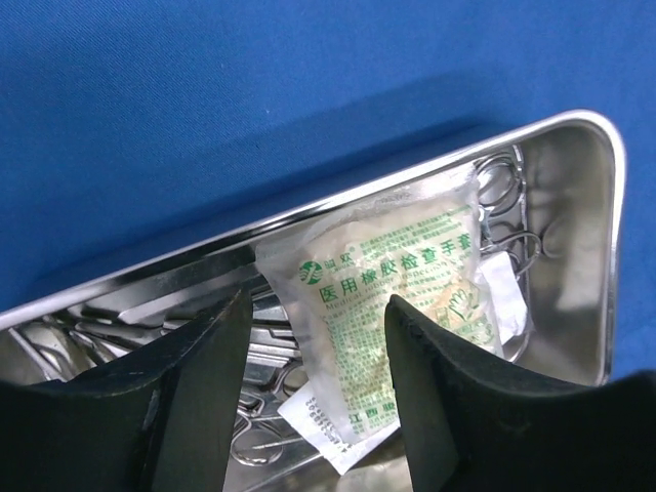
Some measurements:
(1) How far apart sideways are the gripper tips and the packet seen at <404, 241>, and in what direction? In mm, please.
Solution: Should be 35 mm to the right.
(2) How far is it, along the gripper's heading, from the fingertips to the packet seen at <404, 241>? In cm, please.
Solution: 2.5 cm.
